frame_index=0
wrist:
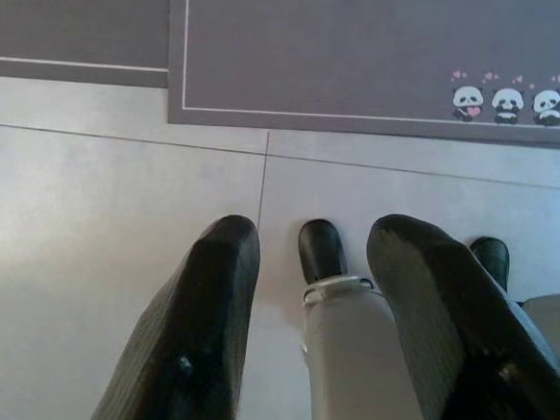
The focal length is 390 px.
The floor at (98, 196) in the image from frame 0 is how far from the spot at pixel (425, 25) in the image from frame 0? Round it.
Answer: I get 24 in.
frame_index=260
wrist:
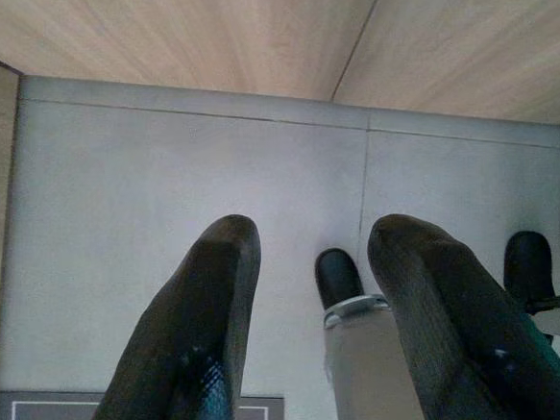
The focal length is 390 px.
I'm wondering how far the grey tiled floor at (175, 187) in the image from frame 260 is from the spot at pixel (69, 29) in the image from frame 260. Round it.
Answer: That's roughly 12 in.
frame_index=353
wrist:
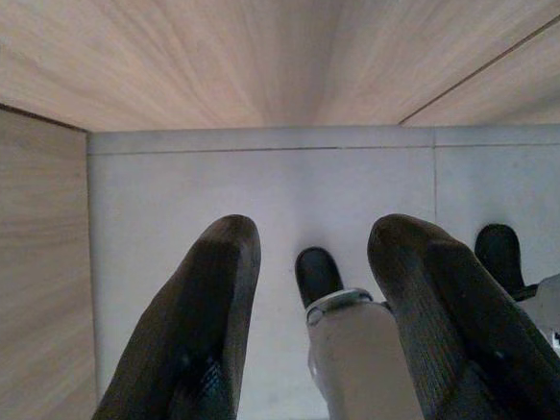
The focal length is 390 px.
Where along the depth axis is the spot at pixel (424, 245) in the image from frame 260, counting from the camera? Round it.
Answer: It's roughly 3 in from the lens.
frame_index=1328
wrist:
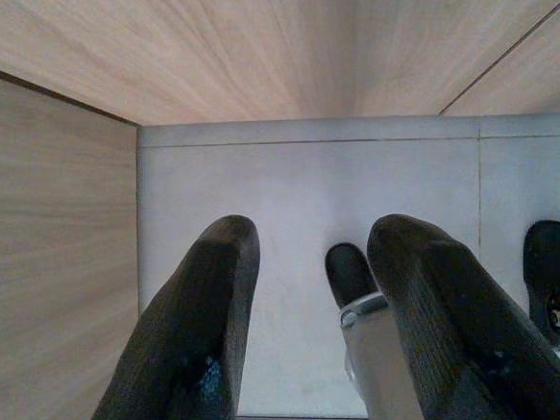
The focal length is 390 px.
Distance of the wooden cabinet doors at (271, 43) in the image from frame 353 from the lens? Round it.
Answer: The depth is 11 in.
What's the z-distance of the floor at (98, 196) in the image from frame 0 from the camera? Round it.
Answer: It's roughly 26 in from the lens.
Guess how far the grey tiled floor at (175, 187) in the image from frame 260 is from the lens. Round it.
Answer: About 26 in from the camera.
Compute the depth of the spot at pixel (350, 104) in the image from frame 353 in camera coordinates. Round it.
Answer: The depth is 18 in.
